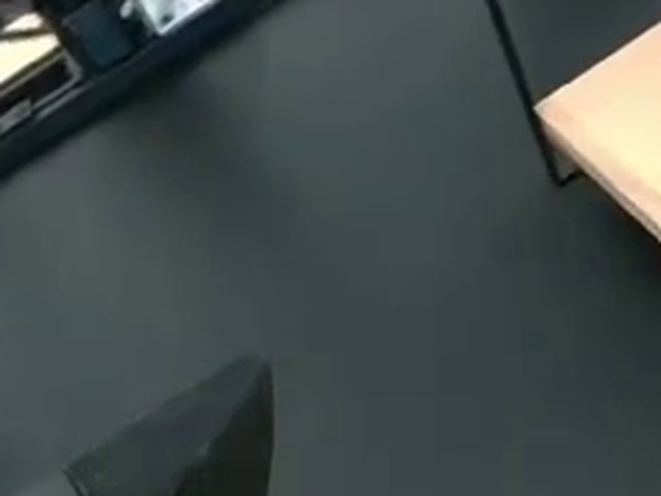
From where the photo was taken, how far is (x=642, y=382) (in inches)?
13.69

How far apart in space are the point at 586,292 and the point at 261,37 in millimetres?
306

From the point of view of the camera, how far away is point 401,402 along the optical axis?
389 millimetres

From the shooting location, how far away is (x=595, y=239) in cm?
39.7

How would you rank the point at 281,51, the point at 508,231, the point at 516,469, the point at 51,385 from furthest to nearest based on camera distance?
the point at 281,51 > the point at 51,385 > the point at 508,231 > the point at 516,469

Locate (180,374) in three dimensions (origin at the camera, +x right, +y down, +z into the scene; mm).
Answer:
(-72, 62, 451)

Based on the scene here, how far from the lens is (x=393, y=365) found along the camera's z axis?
15.82 inches

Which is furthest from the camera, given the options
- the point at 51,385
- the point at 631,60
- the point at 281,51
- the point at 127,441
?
the point at 281,51

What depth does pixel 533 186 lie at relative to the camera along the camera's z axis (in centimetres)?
42.8

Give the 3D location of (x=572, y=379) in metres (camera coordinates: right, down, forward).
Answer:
(0.099, 0.053, 0.361)

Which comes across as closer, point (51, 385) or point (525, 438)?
point (525, 438)

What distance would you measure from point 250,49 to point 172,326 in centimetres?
21.1

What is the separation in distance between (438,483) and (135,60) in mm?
372

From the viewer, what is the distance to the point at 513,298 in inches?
15.57

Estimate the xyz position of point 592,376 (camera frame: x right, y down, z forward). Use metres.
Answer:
(0.106, 0.052, 0.359)

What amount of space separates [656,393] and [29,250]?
0.379m

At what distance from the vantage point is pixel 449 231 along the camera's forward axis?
433mm

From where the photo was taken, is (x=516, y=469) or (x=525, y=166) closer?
(x=516, y=469)

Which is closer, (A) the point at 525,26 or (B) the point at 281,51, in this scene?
(A) the point at 525,26

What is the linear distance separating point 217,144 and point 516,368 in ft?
0.823

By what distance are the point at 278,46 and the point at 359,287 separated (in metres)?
0.213

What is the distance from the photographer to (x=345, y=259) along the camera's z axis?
0.451 meters

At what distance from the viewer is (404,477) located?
36.8cm
